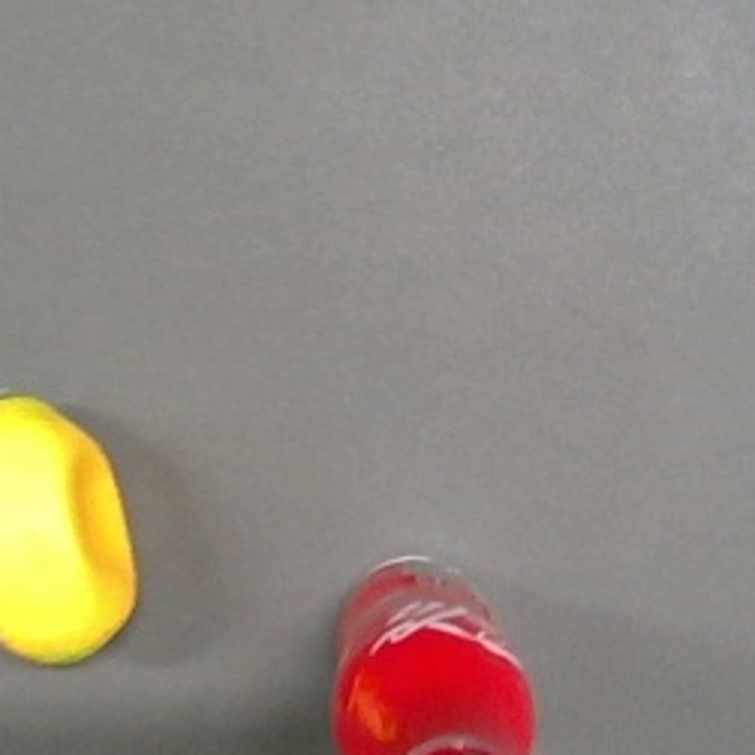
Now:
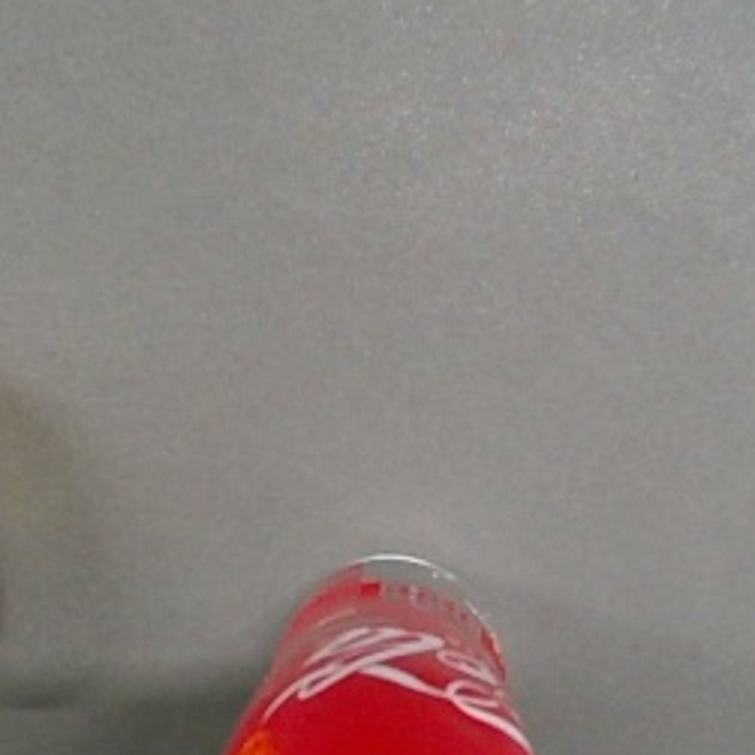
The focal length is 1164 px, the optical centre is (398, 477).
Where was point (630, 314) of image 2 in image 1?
[584, 387]
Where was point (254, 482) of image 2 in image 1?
[319, 506]
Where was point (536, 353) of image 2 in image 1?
[519, 414]
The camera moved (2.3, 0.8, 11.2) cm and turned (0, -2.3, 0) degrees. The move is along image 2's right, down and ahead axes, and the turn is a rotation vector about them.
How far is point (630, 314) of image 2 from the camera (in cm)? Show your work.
In image 1: (584, 387)
Lens distortion: small
Corrected for the turn = (584, 387) rotated by (0, 2.3, 0) degrees = (632, 386)
Shift in y = 386 − 314 = 72 px
Pixels from centre = 386 − 477 = -91 px
Depth = (focal length × move down − pixels from centre × move ahead) / shift = (1164 × 0.8 − (-91) × 11.2) / 72 = (931.2 − (-1019.2)) / 72 = 1950.4 / 72 = 27.1 cm
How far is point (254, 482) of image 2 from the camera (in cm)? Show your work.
In image 1: (319, 506)
Lens distortion: small
Corrected for the turn = (319, 506) rotated by (0, 2.3, 0) degrees = (366, 506)
Shift in x = 366 − 254 = 112 px
Pixels from centre = 366 − 398 = -32 px
Depth = (focal length × move right − pixels from centre × move ahead) / shift = (1164 × 2.3 − (-32) × 11.2) / 112 = (2677.2 − (-358.4)) / 112 = 3035.6 / 112 = 27.1 cm
